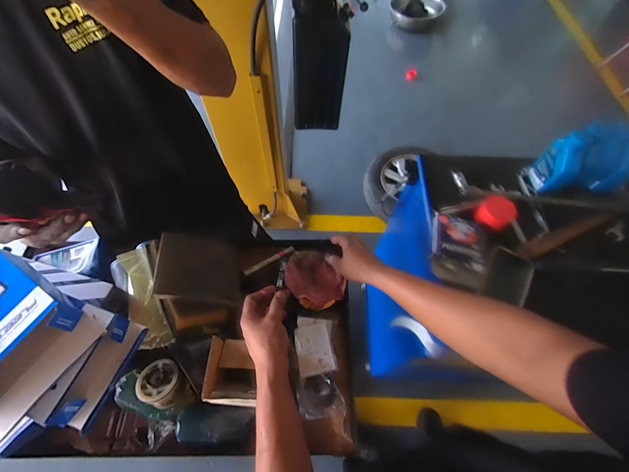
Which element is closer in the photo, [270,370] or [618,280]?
[270,370]

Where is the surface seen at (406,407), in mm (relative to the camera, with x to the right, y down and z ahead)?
(387, 720, 1285)

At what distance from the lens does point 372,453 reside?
1.076 m

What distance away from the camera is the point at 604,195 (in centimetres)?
66.4

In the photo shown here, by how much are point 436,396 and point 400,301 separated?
0.986 meters

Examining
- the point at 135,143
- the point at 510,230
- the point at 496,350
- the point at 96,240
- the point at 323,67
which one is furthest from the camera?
the point at 323,67

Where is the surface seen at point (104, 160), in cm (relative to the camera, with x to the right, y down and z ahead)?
(-39.4, -14.2, 55.5)

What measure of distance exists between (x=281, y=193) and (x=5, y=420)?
130.8 cm

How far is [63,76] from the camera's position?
44.7 centimetres

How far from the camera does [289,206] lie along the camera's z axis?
5.500ft

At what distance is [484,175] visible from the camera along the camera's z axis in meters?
0.776

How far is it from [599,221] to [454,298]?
467mm

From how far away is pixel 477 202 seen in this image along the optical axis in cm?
65.0

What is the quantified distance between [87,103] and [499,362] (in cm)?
72.0

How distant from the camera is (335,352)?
25.35 inches

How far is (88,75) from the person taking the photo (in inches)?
18.25

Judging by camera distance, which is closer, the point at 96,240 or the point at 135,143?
the point at 135,143

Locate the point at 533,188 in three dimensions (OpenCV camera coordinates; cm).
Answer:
(50.0, -10.8, 69.6)

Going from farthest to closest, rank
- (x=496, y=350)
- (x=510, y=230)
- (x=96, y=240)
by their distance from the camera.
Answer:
(x=96, y=240) → (x=510, y=230) → (x=496, y=350)

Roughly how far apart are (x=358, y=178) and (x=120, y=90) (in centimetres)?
149.2

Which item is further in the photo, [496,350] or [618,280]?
[618,280]

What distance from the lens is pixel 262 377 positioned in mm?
425

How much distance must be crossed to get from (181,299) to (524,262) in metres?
0.679
